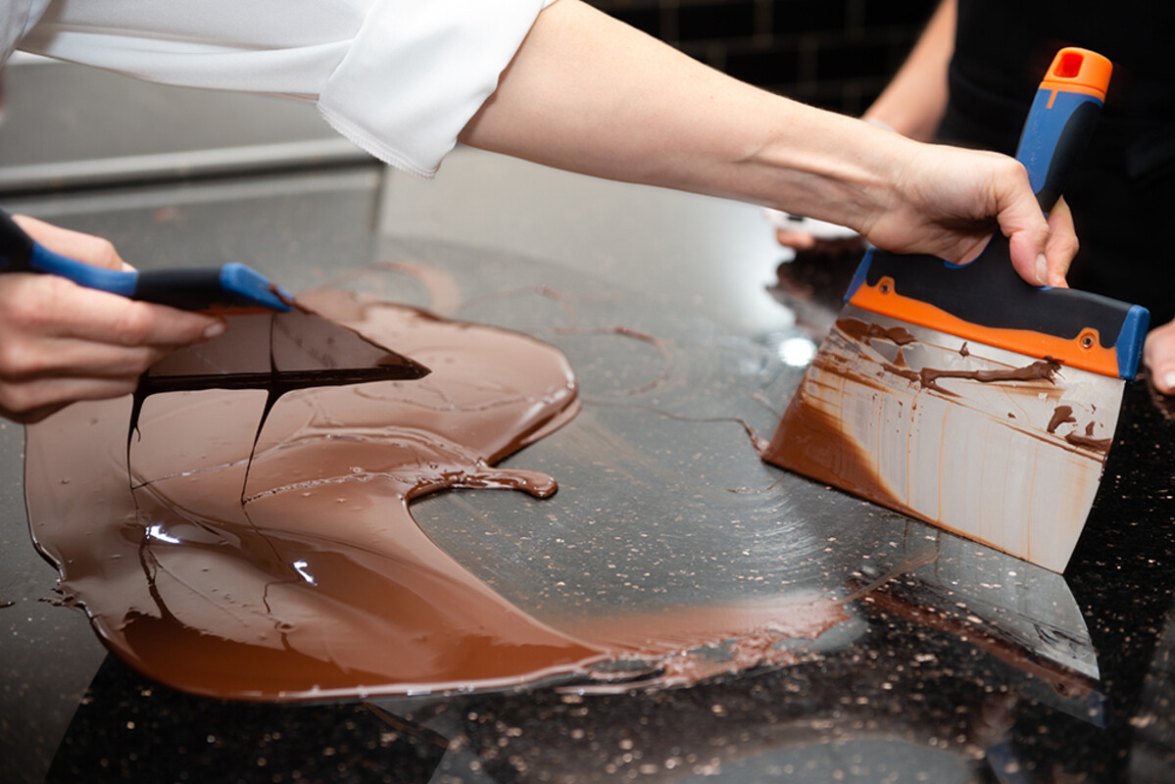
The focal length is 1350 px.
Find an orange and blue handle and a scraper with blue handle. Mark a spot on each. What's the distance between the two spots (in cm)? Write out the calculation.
Orange and blue handle: at (993, 272), depth ~ 74.0 cm
Scraper with blue handle: at (975, 371), depth ~ 73.4 cm
Gap in the image plane ~ 5.5 cm
Depth gap = 74.0 - 73.4 = 0.6 cm
Total distance = sqrt(gap in the image plane**2 + depth gap**2) = sqrt(5.5**2 + 0.6**2) = 5.5 cm
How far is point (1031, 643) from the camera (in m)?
0.64
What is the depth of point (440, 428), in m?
0.81
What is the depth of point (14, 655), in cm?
64.7
